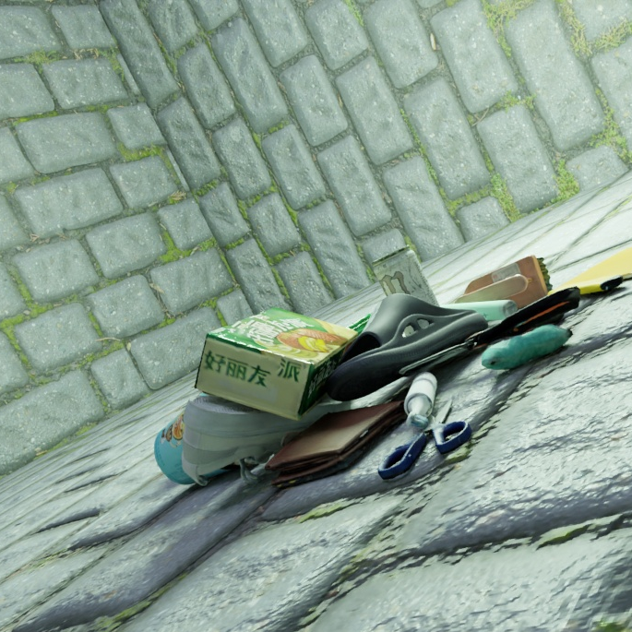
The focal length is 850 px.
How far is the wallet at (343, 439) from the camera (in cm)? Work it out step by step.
Opposite edges: (277, 487), (399, 400)
Physical span parallel to the image plane: about 14.6 cm
Span in the image = sqrt((399 - 277)^2 + (487 - 400)^2) = 150 px
Depth = focal length * physical span / span in the image = 850 * 14.6 / 150 = 82.7 cm
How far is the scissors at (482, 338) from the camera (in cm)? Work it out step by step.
Opposite edges: (400, 369), (580, 297)
Physical span parallel to the image plane: about 20.3 cm
Span in the image = sqrt((580 - 400)^2 + (369 - 297)^2) = 194 px
Depth = focal length * physical span / span in the image = 850 * 20.3 / 194 = 88.9 cm
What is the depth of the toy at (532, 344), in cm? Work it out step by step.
Opposite edges: (481, 364), (571, 331)
Physical span parallel to the image plane: about 9.4 cm
Span in the image = sqrt((571 - 481)^2 + (364 - 331)^2) = 96 px
Depth = focal length * physical span / span in the image = 850 * 9.4 / 96 = 83.2 cm
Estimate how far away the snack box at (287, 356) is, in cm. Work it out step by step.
Opposite edges: (204, 340), (330, 375)
Physical span parallel to the image plane: about 14.4 cm
Span in the image = sqrt((330 - 204)^2 + (375 - 340)^2) = 131 px
Depth = focal length * physical span / span in the image = 850 * 14.4 / 131 = 93.4 cm
